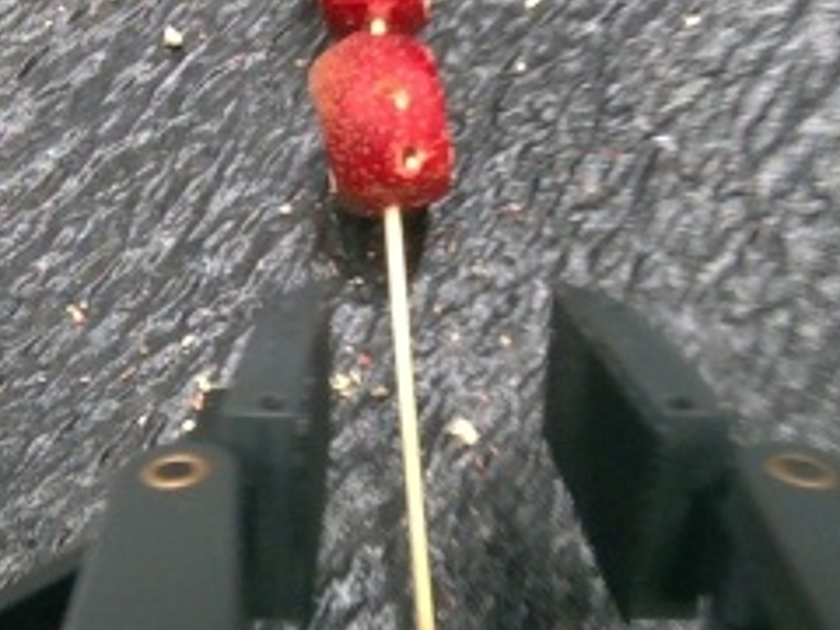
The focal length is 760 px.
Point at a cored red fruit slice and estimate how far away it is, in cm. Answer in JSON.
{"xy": [372, 78], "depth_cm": 11.0}
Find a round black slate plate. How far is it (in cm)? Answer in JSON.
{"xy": [64, 208], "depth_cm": 13.6}
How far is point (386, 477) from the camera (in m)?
0.123
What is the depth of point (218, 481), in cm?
6.8
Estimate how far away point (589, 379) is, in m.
0.088
